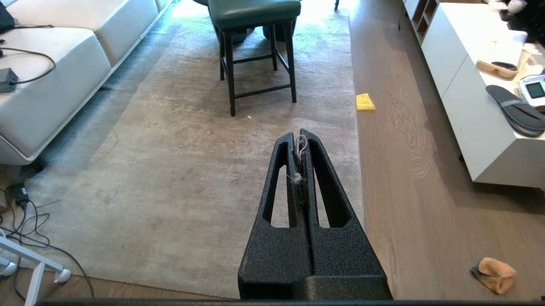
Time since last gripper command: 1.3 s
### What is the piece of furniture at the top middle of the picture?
A stool with a dark green seat

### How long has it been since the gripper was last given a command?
It has been 1.3 s since the last gripper command.

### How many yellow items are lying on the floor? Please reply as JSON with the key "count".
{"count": 1}

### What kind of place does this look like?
It looks like an indoor living space with a wooden floor, a large rug and pale furniture.

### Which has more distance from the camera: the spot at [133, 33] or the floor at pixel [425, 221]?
spot at [133, 33]

